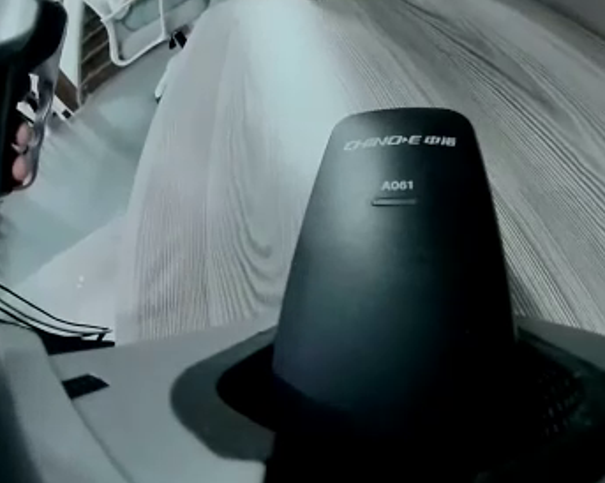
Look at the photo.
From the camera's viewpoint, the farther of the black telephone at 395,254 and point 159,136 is point 159,136.
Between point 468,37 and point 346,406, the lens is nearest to point 346,406.
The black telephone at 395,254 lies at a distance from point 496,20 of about 25.1 centimetres.
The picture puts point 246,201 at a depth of 17.1 centimetres.
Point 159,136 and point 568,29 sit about 41.0 centimetres from each other.
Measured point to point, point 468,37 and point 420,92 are 8.7 centimetres apart.
